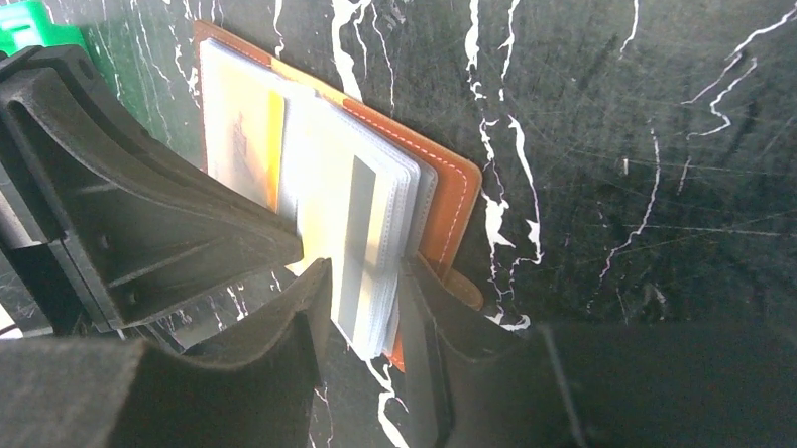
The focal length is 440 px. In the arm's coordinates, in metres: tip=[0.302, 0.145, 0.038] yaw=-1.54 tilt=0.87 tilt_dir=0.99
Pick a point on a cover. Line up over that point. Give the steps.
Cover: pixel (450, 191)
Where the gripper would land: (367, 251)
Offset right in the image ~ 0.024 m
Offset up in the image ~ 0.025 m
Image right, in the arm's axes = (cos(yaw), sin(yaw)) = (cos(-1.54), sin(-1.54)) = (0.031, -1.000)
Image up, in the arm's axes = (-sin(yaw), cos(yaw)) = (1.000, 0.031)
Move = offset right * image right + offset up * image up = 0.024 * (0.031, -1.000) + 0.025 * (1.000, 0.031) = (0.026, -0.023) m
New position = tip + move = (0.302, 0.145) + (0.026, -0.023) = (0.328, 0.122) m
Length of the move = sqrt(0.026**2 + (-0.023)**2) = 0.035 m
Lined up to begin with (within 0.02 m)? 0.035 >= 0.02, so no
